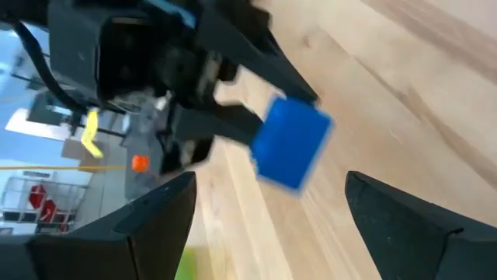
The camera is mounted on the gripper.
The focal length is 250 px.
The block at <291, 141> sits 2.3 centimetres from the gripper's fingertips.
